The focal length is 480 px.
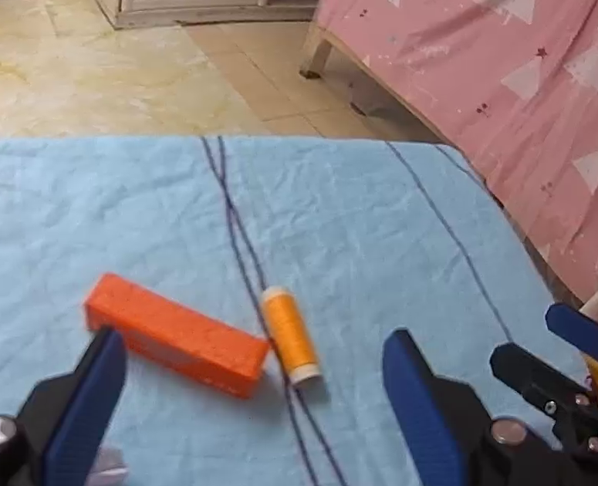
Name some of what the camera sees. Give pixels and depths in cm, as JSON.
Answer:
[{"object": "white core", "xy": [292, 335], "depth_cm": 24.6}, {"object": "long orange rectangular block", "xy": [177, 335], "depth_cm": 21.5}]

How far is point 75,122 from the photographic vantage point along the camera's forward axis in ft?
4.68

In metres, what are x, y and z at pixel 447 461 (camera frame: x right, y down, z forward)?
(0.028, 0.040, 0.078)

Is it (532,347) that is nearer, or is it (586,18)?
(532,347)

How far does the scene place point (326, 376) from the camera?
250 millimetres

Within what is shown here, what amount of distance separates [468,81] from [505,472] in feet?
5.05

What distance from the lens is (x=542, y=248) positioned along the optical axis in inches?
51.55

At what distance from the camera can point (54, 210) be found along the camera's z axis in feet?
0.87

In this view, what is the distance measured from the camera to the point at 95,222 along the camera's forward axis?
270mm

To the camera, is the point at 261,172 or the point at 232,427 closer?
the point at 232,427

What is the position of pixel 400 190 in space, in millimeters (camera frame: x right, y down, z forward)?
(82, -42, 377)

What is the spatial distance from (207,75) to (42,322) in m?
1.76

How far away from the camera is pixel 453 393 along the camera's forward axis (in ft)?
0.31

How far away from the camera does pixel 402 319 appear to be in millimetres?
293

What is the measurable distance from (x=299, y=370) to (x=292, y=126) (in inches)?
61.98

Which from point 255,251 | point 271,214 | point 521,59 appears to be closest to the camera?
point 255,251

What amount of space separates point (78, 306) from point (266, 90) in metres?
1.74

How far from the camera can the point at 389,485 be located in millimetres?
215
